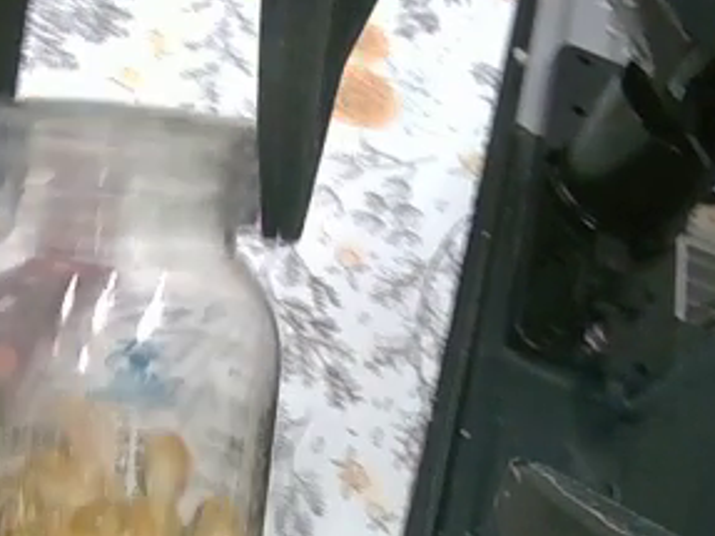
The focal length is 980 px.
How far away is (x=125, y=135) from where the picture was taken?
4.60 inches

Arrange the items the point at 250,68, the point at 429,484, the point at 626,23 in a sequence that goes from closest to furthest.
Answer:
the point at 429,484
the point at 626,23
the point at 250,68

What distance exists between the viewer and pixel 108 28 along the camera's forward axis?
0.43m

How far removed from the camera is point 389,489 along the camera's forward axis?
0.34m

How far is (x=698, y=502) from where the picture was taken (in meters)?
0.38

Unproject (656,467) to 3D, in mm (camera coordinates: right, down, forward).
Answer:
(113, 76, 384)

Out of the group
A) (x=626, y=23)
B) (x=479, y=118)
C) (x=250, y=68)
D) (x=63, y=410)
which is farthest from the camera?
(x=479, y=118)

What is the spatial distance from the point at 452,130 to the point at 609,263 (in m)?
0.09

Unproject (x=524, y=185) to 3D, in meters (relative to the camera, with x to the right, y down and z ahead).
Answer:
(0.073, -0.036, 0.458)

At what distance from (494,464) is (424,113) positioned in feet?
0.58

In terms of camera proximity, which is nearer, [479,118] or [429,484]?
[429,484]

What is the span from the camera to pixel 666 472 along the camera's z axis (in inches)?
15.12

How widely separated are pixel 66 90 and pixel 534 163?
0.696 ft

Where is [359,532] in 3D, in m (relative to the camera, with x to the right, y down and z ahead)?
(0.001, 0.088, 0.323)

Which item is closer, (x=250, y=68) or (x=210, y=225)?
(x=210, y=225)

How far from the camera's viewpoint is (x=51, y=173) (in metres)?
0.12

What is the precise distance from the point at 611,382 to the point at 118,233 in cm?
31.3

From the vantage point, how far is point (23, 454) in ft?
0.38

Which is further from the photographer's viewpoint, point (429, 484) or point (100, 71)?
point (100, 71)

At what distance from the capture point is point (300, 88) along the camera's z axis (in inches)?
4.93

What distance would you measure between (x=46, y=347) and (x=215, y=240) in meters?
0.03

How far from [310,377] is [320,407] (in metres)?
0.01

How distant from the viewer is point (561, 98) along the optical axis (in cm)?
49.8
